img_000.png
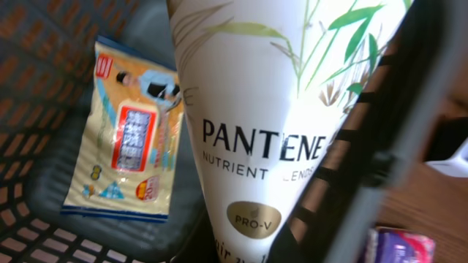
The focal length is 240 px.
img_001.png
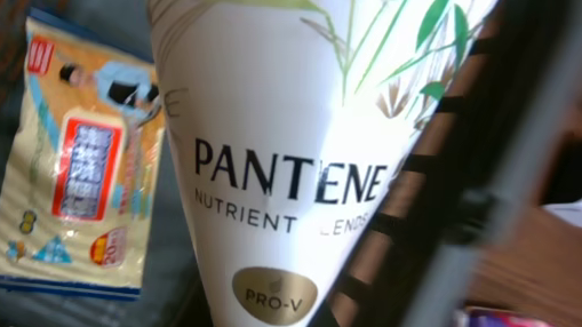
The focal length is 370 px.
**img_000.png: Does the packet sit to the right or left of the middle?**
left

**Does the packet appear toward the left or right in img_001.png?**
left

